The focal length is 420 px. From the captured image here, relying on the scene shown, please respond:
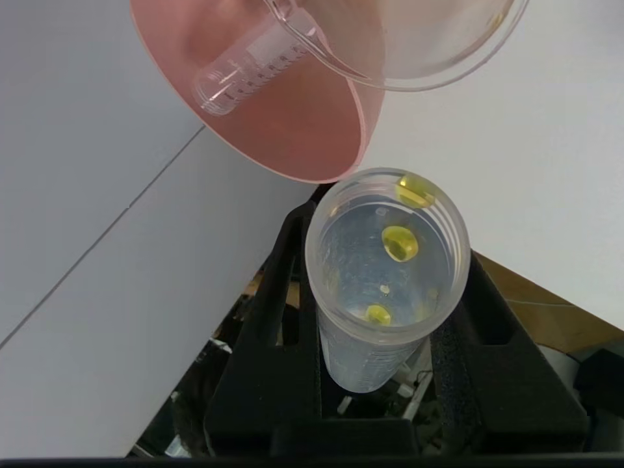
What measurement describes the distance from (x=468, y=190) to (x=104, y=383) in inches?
18.02

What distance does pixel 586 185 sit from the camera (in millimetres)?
247

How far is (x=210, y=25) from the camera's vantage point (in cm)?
26.0

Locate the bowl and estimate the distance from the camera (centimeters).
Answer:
(285, 130), 29.0 centimeters

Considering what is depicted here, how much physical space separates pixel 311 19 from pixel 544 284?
12.69 inches

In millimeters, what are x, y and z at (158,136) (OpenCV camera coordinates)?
(-141, -90, 393)

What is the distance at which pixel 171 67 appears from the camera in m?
0.266

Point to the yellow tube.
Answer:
(387, 273)

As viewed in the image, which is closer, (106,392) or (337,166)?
(337,166)

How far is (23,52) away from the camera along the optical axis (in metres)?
0.257

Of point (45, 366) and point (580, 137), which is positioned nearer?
point (580, 137)

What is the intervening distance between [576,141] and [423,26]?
0.354ft

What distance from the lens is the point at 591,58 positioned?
18.8 cm

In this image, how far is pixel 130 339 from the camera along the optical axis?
507 mm

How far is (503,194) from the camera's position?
0.976 feet

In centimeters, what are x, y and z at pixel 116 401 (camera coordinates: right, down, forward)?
(-24.7, 21.2, 54.1)

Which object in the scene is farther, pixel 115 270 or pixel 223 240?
pixel 223 240

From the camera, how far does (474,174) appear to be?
29.8 cm

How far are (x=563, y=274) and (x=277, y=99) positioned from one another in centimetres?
26.5
